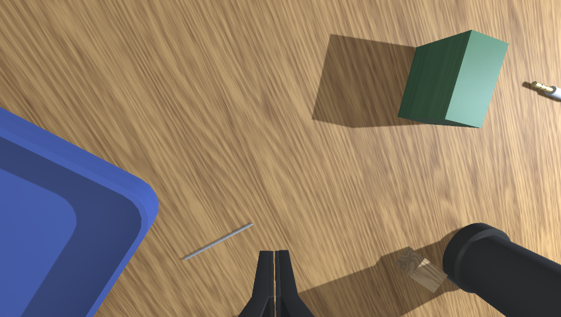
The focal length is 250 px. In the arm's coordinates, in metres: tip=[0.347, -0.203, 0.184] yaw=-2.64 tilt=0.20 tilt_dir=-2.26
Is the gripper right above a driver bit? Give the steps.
Driver bit: at (217, 241)
Spot straight below the gripper: (250, 188)
Gap right in the image ≈ -0.034 m
Gap up in the image ≈ -0.051 m
Image right, in the arm's axes = (cos(yaw), sin(yaw)) = (cos(-2.64), sin(-2.64)) = (-0.877, -0.481)
Image up, in the arm's axes = (-sin(yaw), cos(yaw)) = (0.481, -0.877)
Move = gap right × image right + gap up × image up = -0.034 × (-0.877, -0.481) + (-0.051) × (0.481, -0.877) = (0.005, 0.061) m
Target = tip + move = (0.347, -0.203) + (0.005, 0.061) = (0.352, -0.142) m
Distance to move = √(0.005² + 0.061²) = 0.061 m
Lined up (within 0.02 m)? 0.061 ≥ 0.02, so no
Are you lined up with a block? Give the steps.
Block: at (453, 80)
Spot straight below the gripper: (250, 188)
Gap right in the image ≈ 0.168 m
Gap up in the image ≈ 0.098 m
Image right, in the arm's axes = (cos(yaw), sin(yaw)) = (cos(-2.64), sin(-2.64)) = (-0.877, -0.481)
Image up, in the arm's axes = (-sin(yaw), cos(yaw)) = (0.481, -0.877)
Move = gap right × image right + gap up × image up = 0.168 × (-0.877, -0.481) + 0.098 × (0.481, -0.877) = (-0.100, -0.167) m
Target = tip + move = (0.347, -0.203) + (-0.100, -0.167) = (0.247, -0.370) m
Distance to move = √((-0.100)² + (-0.167)²) = 0.195 m
Lined up (within 0.02 m)? 0.195 ≥ 0.02, so no
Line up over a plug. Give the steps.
Plug: at (548, 90)
Spot straight below the gripper: (250, 188)
Gap right in the image ≈ 0.356 m
Gap up in the image ≈ 0.093 m
Image right, in the arm's axes = (cos(yaw), sin(yaw)) = (cos(-2.64), sin(-2.64)) = (-0.877, -0.481)
Image up, in the arm's axes = (-sin(yaw), cos(yaw)) = (0.481, -0.877)
Move = gap right × image right + gap up × image up = 0.356 × (-0.877, -0.481) + 0.093 × (0.481, -0.877) = (-0.267, -0.253) m
Target = tip + move = (0.347, -0.203) + (-0.267, -0.253) = (0.080, -0.456) m
Distance to move = √((-0.267)² + (-0.253)²) = 0.368 m
Lined up already (within 0.02 m)? 0.368 ≥ 0.02, so no
